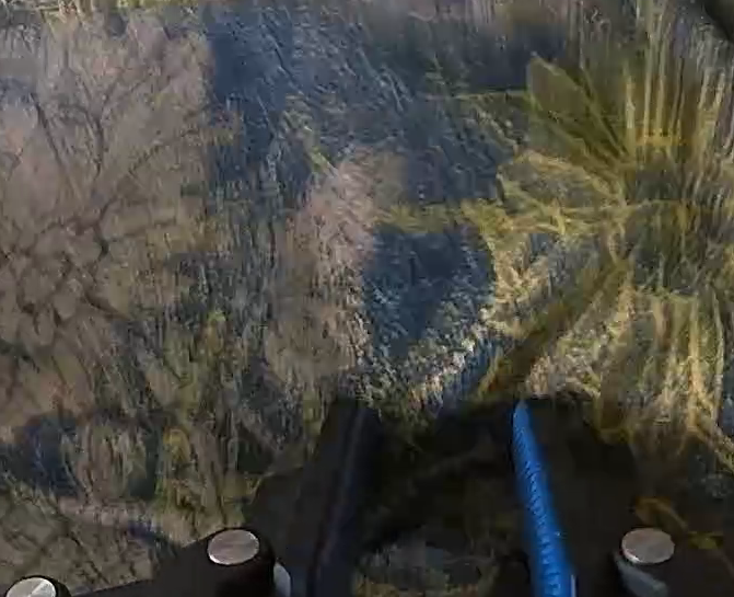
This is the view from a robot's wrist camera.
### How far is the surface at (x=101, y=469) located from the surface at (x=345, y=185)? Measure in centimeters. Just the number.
7

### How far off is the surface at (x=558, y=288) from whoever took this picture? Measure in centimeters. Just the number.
12

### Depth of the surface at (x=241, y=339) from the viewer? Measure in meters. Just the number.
0.12

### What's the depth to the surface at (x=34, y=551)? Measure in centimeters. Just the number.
11

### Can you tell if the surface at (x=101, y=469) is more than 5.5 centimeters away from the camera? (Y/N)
Y.

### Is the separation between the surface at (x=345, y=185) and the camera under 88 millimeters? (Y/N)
N.

